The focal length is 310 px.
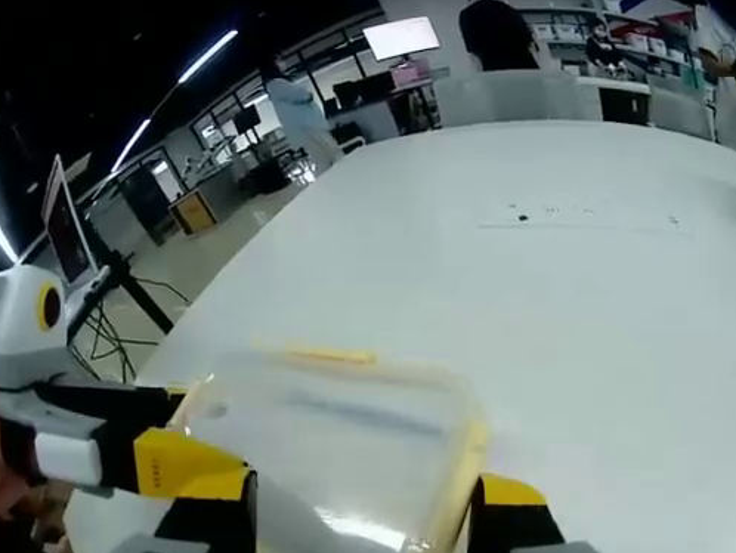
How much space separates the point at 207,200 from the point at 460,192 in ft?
14.369

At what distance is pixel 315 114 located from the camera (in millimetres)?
2127

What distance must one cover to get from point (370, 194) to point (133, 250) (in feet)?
18.997

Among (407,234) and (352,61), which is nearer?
(407,234)

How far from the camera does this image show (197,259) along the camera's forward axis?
10.599 feet

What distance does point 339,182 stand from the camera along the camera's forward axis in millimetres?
715

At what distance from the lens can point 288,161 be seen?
4273mm

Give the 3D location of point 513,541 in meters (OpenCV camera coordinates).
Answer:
(0.039, 0.065, 0.050)

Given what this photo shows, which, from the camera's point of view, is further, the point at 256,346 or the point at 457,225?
the point at 457,225

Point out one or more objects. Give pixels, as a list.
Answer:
- container (343,466)
- laptop (64,235)

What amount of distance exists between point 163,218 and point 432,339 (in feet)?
19.497

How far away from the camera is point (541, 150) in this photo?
1.645 feet

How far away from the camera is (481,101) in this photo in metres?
0.764

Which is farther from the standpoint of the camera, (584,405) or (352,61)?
(352,61)

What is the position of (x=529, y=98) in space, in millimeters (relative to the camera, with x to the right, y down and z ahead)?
(455, -527, 694)

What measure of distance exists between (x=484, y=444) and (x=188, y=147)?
20.464 ft

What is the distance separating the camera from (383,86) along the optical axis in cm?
331.6

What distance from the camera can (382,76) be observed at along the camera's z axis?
3.235 metres
